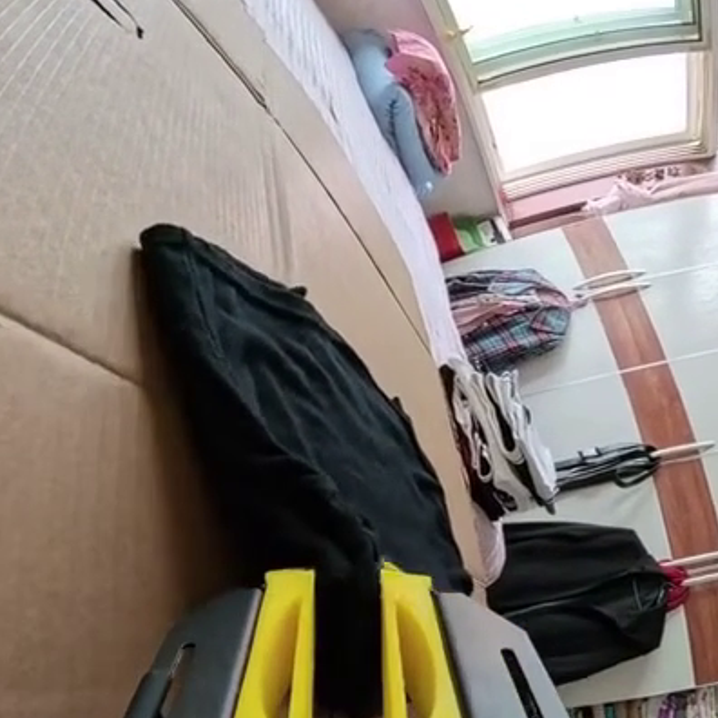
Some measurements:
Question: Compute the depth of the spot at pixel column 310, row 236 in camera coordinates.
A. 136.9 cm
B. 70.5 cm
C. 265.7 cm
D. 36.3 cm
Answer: B. 70.5 cm

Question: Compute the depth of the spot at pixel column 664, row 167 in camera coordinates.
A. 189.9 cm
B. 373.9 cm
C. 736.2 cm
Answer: B. 373.9 cm

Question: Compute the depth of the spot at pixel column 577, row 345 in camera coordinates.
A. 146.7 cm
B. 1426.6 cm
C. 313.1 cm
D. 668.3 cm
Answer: C. 313.1 cm

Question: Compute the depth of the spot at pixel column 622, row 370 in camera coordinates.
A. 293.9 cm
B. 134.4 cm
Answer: A. 293.9 cm

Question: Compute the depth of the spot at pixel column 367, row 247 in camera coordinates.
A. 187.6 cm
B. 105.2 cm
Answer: B. 105.2 cm

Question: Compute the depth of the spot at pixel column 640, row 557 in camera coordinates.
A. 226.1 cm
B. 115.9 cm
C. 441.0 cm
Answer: A. 226.1 cm

